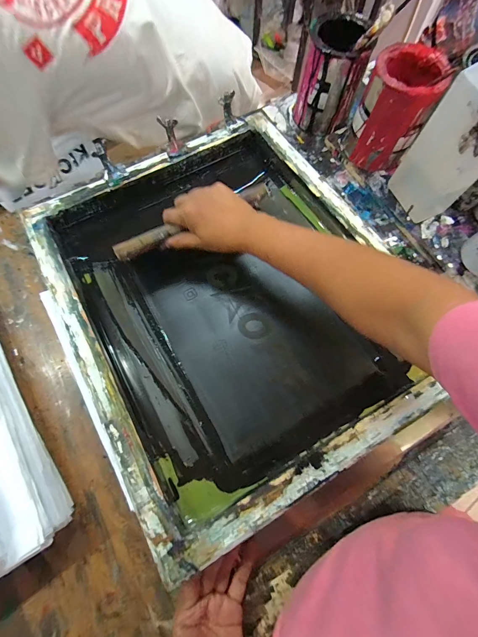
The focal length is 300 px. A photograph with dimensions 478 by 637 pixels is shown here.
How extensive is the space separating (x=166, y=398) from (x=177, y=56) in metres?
0.623

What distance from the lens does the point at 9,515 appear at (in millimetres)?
356

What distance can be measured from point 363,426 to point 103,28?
0.721m

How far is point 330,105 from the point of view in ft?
1.932

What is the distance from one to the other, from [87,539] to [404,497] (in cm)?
42.0

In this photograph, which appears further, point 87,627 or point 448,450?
point 448,450

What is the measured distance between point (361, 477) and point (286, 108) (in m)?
0.742

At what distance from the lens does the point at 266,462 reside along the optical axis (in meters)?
0.381

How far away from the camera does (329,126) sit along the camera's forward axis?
592 millimetres

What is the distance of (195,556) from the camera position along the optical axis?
0.314 m

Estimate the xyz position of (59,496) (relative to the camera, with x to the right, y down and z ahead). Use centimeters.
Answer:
(-22.7, 22.5, 38.4)

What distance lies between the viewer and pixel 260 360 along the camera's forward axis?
0.435m

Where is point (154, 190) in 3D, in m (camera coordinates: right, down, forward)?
(-0.151, -0.227, 0.542)

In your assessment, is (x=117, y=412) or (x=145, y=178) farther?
(x=145, y=178)

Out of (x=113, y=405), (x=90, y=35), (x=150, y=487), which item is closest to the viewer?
(x=150, y=487)

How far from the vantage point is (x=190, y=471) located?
378 mm

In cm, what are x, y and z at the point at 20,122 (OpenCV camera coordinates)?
(-40.2, -36.1, 56.0)

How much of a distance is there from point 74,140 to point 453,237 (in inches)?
44.69

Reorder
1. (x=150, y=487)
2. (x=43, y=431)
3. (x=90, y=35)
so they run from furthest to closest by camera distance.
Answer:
1. (x=90, y=35)
2. (x=43, y=431)
3. (x=150, y=487)

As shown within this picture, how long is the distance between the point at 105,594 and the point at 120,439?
198mm

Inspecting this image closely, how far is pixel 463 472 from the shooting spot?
42.3cm

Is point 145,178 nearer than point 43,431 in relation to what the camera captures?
No

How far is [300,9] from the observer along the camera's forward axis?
1550 millimetres
